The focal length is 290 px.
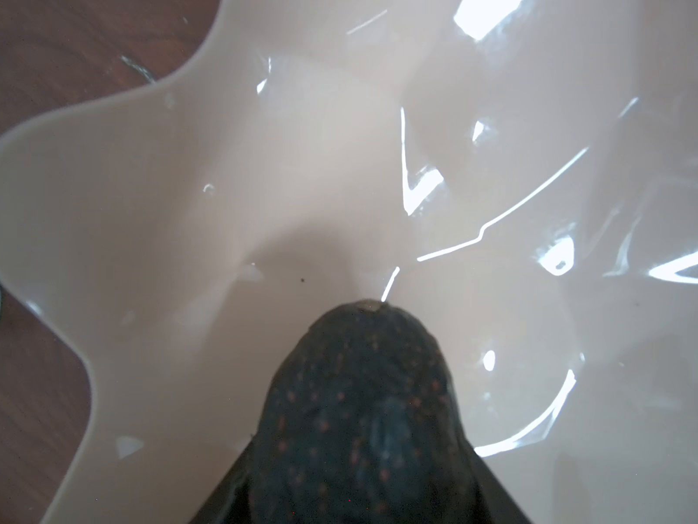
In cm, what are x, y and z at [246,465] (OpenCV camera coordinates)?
(-2.4, 4.5, 7.0)

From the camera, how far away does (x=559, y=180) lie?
0.10 meters

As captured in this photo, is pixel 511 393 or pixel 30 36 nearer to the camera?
pixel 511 393

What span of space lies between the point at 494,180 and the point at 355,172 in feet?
0.16

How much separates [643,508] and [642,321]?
2.82 inches

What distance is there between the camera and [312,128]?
9.9 cm

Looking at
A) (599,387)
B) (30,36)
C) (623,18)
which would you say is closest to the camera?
(623,18)

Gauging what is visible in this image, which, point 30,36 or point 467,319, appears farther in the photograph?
point 30,36

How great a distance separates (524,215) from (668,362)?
0.07 metres

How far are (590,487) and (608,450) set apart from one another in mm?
17

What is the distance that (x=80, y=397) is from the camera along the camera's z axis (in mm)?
150

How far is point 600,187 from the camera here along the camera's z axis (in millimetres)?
100

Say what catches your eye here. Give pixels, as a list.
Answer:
- blackish avocado [360, 408]

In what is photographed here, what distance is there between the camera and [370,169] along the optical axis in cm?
10.3

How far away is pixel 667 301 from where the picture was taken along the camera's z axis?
102mm

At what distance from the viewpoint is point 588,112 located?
0.10m

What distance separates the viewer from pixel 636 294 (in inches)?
4.07

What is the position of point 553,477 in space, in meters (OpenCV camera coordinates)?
(0.086, 0.084, 0.117)
